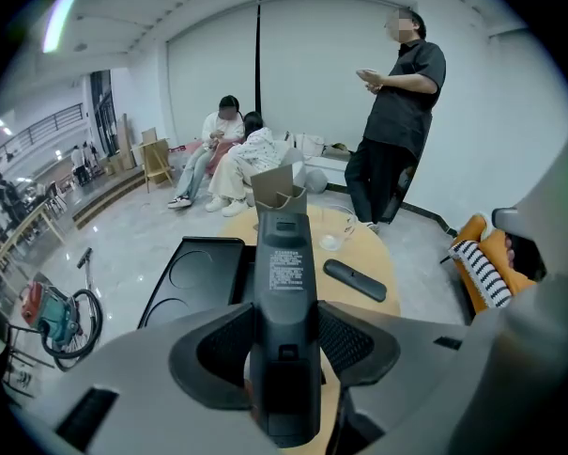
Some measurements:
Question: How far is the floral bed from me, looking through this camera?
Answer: no floral bed visible

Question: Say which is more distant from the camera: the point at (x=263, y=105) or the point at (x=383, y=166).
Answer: the point at (x=263, y=105)

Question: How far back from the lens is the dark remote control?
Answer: approximately 0.278 metres

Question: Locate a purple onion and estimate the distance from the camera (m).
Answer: not in this picture

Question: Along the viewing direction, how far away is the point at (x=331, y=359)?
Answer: approximately 0.064 metres

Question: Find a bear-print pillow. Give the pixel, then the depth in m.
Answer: not visible

